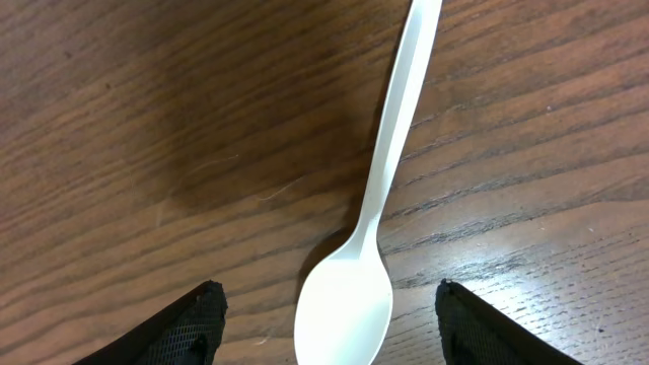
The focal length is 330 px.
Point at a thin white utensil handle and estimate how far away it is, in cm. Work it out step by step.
Position in the image: (413, 54)
Endpoints: (383, 111), (411, 118)
Apparent size = √((411 - 383)² + (118 - 111)²) = 29 px
True size ≈ 1.1 cm
Depth = focal length × true size / apparent size = 330 × 1.1 / 29 = 12.5 cm
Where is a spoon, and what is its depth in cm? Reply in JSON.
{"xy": [343, 313], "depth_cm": 13.2}
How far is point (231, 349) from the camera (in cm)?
15.3
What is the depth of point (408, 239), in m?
0.134
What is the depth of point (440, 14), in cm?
11.7
